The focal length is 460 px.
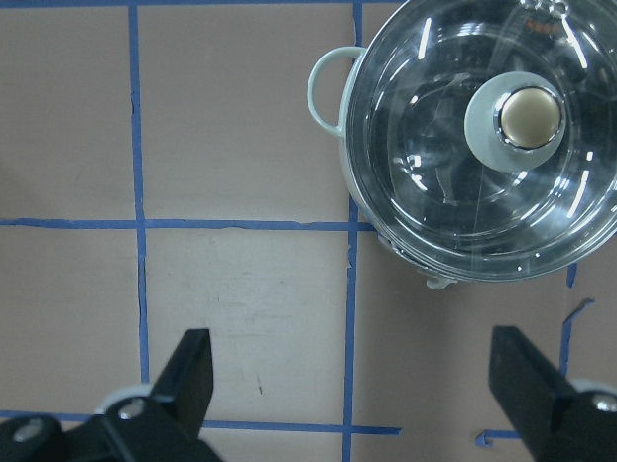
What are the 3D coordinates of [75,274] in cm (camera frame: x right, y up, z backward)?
(-26.7, -5.0, -53.7)

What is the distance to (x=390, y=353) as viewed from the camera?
1.715ft

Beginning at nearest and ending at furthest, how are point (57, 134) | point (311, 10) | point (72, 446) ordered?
point (72, 446) → point (311, 10) → point (57, 134)

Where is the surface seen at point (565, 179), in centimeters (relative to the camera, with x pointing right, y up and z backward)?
(21.6, 4.3, -38.4)

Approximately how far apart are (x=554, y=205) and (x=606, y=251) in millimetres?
162

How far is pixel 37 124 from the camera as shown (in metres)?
0.52

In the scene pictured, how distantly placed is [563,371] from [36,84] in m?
0.66

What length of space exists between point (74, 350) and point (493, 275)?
471mm

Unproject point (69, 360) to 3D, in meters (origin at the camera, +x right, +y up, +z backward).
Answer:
(-0.281, -0.153, -0.551)

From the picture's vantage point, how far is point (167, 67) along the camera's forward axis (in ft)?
1.64

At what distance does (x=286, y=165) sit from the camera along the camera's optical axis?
1.655ft

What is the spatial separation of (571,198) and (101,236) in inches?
18.80

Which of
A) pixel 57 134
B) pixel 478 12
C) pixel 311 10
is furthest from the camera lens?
pixel 57 134

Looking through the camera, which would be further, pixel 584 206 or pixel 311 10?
pixel 311 10

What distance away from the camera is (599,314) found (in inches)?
19.69

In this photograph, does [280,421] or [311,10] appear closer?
[311,10]

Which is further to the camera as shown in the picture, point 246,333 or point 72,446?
point 246,333

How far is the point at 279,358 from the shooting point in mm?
533

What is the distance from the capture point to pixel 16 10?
50.3cm

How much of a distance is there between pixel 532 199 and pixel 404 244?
12.3 centimetres

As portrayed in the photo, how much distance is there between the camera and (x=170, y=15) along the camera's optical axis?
49.2 cm

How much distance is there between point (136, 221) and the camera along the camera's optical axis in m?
0.52

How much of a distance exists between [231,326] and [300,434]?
151 mm
